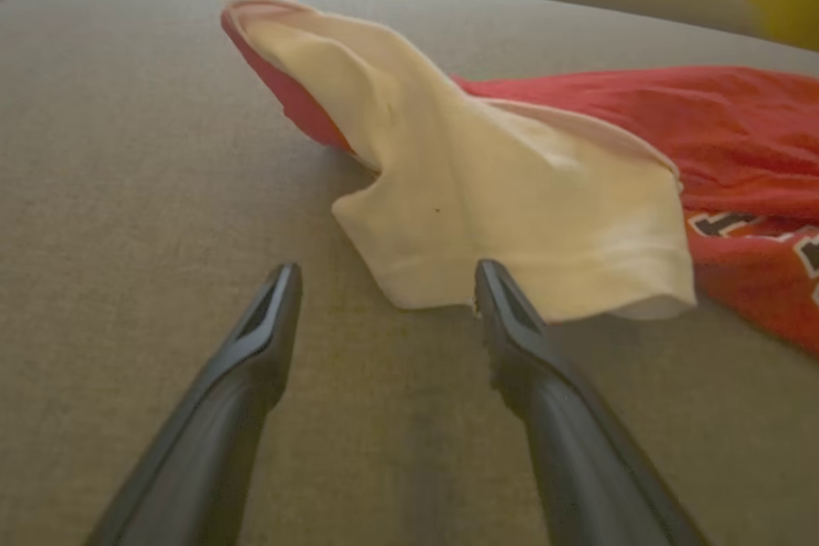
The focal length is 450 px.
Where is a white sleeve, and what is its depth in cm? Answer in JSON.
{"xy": [495, 198], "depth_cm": 11.8}
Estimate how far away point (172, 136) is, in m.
0.183
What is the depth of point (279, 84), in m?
0.145
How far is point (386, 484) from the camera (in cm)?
11.6
